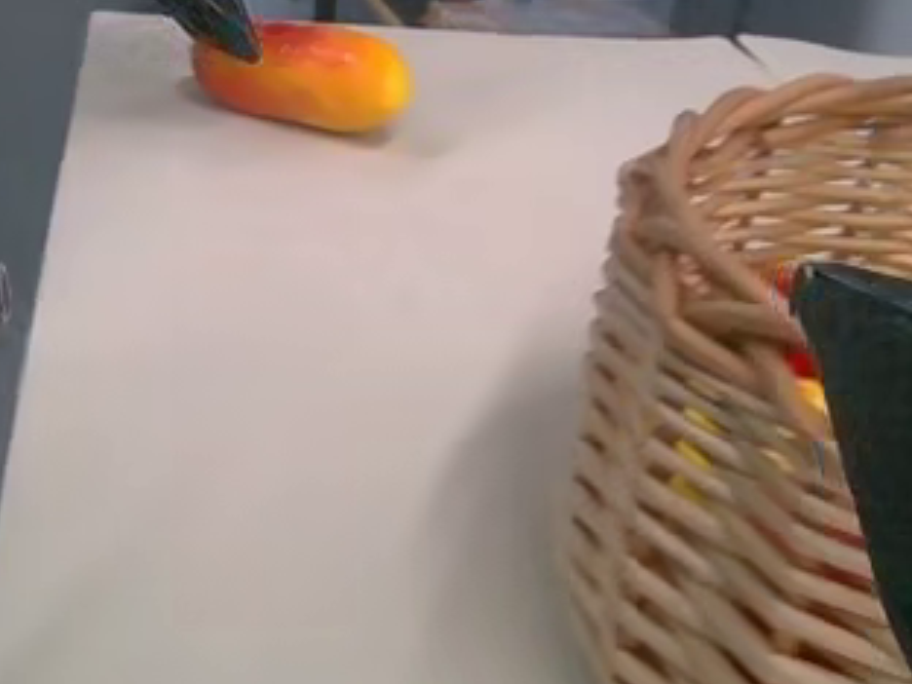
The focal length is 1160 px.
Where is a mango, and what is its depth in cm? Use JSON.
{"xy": [334, 77], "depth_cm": 47.5}
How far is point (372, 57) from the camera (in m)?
0.476
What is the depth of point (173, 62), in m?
0.565
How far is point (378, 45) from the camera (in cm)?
48.0
